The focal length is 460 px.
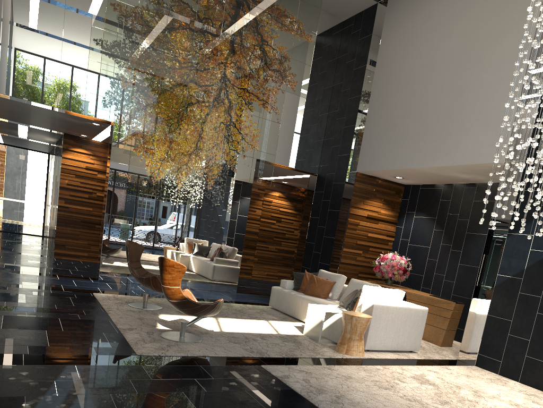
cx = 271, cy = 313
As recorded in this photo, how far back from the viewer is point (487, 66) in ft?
21.4

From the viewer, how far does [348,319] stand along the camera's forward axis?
5.78 meters

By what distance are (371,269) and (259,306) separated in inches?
108

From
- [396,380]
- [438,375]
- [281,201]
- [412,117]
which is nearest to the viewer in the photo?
[396,380]

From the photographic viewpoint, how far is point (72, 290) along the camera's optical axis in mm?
7094

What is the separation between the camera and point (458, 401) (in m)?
4.59

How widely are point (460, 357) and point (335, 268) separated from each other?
135 inches

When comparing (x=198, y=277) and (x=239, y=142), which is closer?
(x=239, y=142)

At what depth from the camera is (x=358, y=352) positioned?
5.81 m

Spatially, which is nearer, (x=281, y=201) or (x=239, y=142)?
(x=239, y=142)

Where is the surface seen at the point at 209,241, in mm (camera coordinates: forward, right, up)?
(9285, -1254, 1472)

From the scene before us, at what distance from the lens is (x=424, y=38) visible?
759cm

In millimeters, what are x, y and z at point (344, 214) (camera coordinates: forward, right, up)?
(9180, 1475, 1987)

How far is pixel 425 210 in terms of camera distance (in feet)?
29.7

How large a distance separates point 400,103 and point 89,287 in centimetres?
620

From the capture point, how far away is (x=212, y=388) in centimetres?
385

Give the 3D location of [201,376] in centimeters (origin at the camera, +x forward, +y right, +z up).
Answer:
(410, -63, -56)

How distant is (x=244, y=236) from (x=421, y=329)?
451 centimetres

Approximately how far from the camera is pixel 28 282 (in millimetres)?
7198

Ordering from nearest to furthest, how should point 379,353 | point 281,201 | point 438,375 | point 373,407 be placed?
point 373,407
point 438,375
point 379,353
point 281,201

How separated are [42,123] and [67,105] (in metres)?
2.24

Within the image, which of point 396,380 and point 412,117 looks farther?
point 412,117

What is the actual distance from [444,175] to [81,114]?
6.26 m
